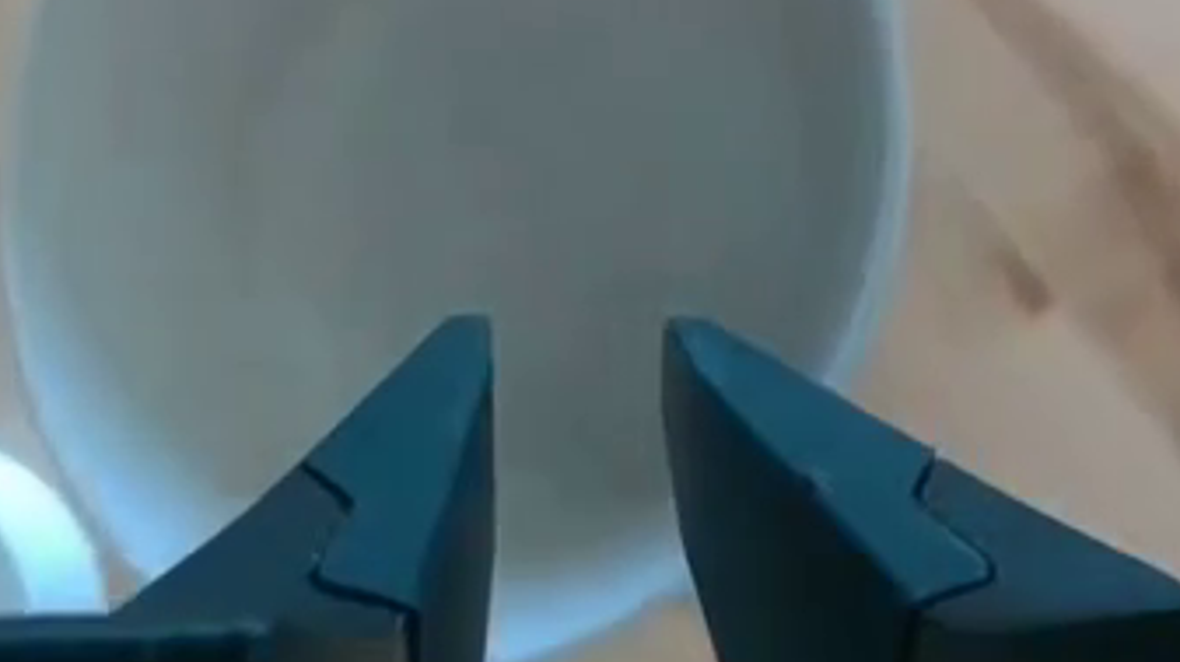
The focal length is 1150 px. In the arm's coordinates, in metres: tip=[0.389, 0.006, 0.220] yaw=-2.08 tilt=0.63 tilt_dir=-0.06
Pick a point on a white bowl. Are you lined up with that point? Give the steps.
White bowl: at (467, 64)
Going straight down, the gripper lands at: (778, 397)
Error right in the picture ≈ -0.058 m
Error up in the picture ≈ 0.071 m
Picture right, in the arm's axes = (cos(yaw), sin(yaw)) = (cos(-2.08), sin(-2.08)) = (-0.487, -0.873)
Picture up, in the arm's axes = (-sin(yaw), cos(yaw)) = (0.873, -0.487)
Move = error right * picture right + error up * picture up = -0.058 * (-0.487, -0.873) + 0.071 * (0.873, -0.487) = (0.090, 0.016) m
New position = tip + move = (0.389, 0.006) + (0.090, 0.016) = (0.479, 0.022) m
Length of the move = sqrt(0.090^2 + 0.016^2) = 0.091 m
Lined up (within 0.02 m)? 0.091 >= 0.02, so no
